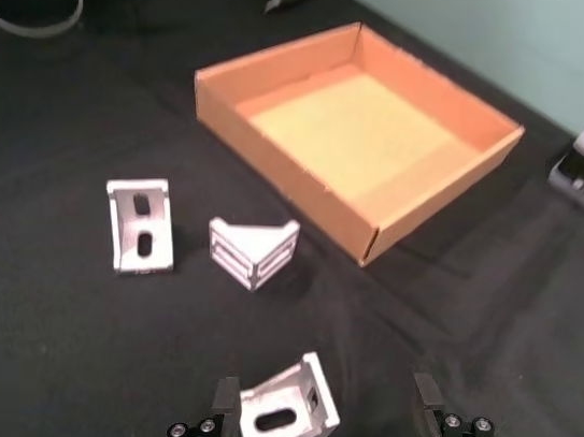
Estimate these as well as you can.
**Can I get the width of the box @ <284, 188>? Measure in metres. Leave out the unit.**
0.208

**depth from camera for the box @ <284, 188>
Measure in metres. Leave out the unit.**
0.318

